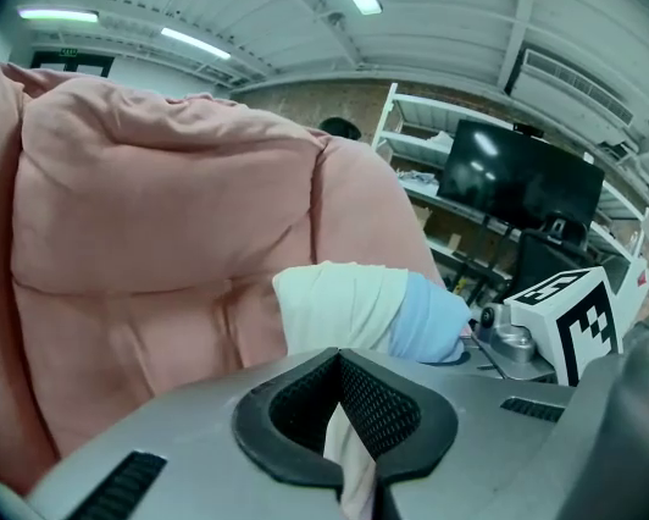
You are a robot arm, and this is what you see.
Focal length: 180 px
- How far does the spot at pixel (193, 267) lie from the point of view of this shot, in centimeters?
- The depth of the spot at pixel (193, 267) is 15.8 centimeters.
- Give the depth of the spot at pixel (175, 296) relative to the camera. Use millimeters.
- The distance from the camera to the spot at pixel (175, 296) is 154 millimeters.
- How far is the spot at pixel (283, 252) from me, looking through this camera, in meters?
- From where the picture was taken, the spot at pixel (283, 252) is about 0.220 meters away.
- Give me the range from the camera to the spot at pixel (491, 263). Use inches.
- Along the camera's viewing axis, the spot at pixel (491, 263) is 47.9 inches out.
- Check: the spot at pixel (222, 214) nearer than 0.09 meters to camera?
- No.
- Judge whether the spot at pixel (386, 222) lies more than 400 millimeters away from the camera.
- No.
